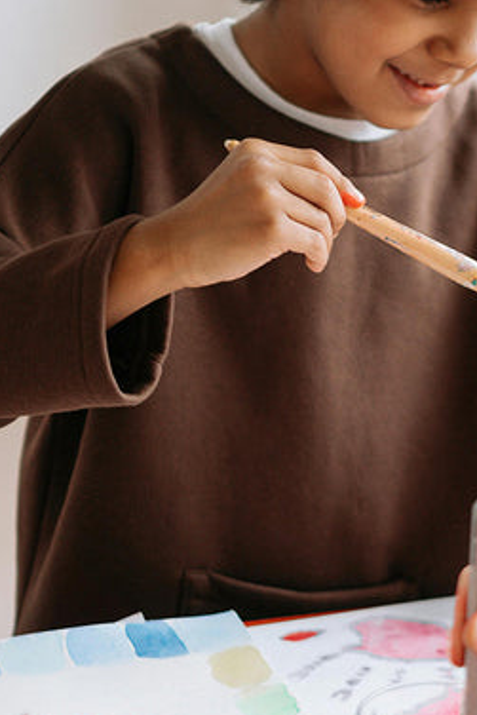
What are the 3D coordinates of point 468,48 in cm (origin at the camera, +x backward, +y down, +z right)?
(-100, -19, 14)

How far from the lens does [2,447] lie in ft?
6.88

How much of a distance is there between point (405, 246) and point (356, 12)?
18 cm

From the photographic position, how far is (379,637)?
965mm

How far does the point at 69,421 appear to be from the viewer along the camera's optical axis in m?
1.15

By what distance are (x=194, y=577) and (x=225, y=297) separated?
0.19 meters

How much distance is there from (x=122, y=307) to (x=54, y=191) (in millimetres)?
164

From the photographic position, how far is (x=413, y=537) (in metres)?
1.17

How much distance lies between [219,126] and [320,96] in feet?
0.24

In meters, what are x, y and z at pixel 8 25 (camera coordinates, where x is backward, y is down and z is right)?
(-2.27, -0.46, -0.32)

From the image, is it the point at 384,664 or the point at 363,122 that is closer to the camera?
the point at 384,664

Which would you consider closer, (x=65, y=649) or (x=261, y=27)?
(x=65, y=649)

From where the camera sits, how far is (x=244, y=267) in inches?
36.0

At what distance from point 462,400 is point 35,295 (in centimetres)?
36

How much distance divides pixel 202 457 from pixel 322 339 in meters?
0.12

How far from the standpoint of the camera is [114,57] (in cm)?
113

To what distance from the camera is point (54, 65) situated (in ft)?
7.58

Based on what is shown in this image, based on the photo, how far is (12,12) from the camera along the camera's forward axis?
2.27 metres

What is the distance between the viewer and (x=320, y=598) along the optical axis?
42.1 inches

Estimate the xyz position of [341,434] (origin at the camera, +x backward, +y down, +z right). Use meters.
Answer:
(-1.14, 0.05, 0.07)
